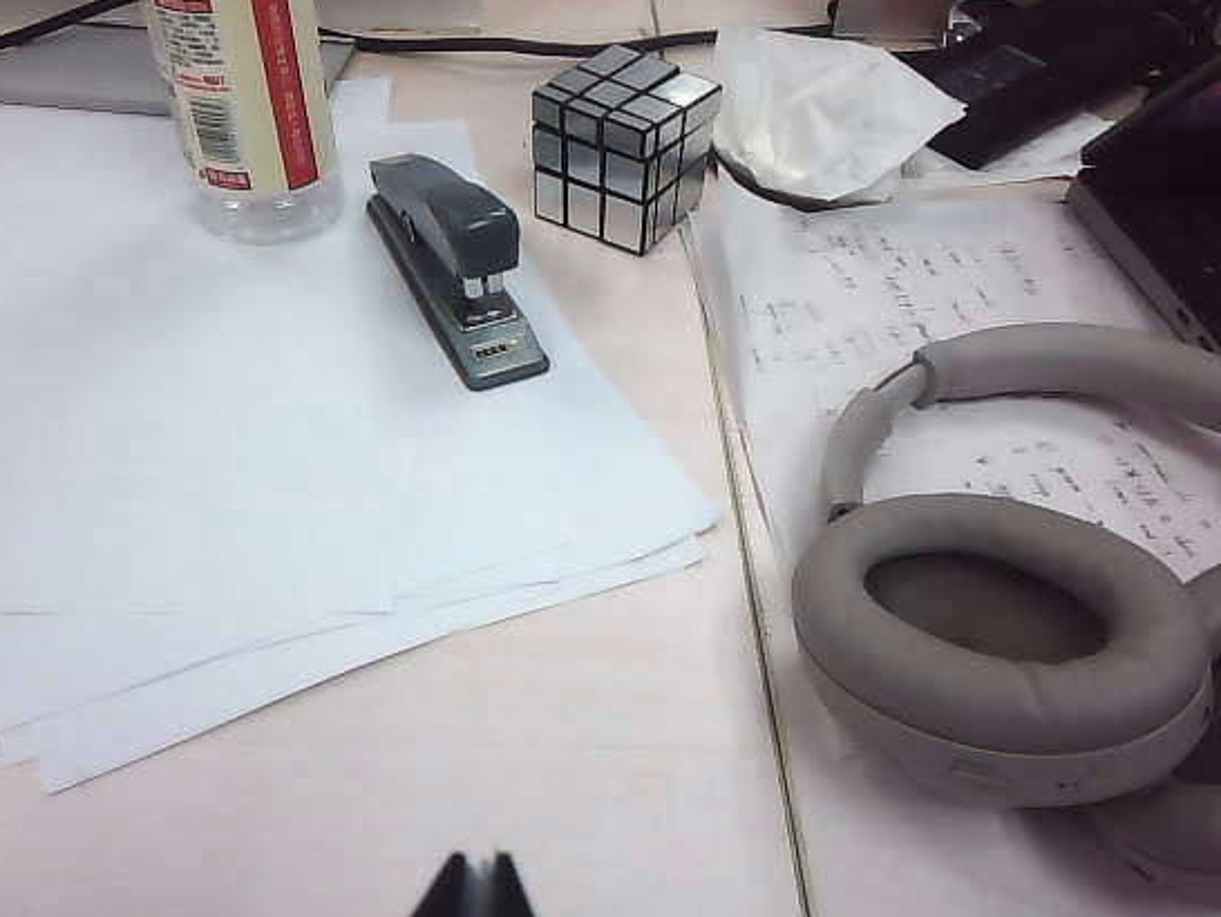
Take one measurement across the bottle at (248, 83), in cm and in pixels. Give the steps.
Actual span ≈ 6.0 cm
Opposite edges: (170, 97), (325, 71)
Span in the image = √((325 - 170)² + (97 - 71)²) = 157 px
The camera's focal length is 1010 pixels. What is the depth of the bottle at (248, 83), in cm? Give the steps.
Distance from the camera = focal length × actual span / span in the image = 1010 × 6.0 / 157 = 38.6 cm
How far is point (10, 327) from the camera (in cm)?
39.6
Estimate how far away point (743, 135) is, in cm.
47.2
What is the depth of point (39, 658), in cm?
29.3
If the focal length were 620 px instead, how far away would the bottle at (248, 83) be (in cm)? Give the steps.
Distance from the camera = focal length × actual span / span in the image = 620 × 6.0 / 157 = 23.7 cm
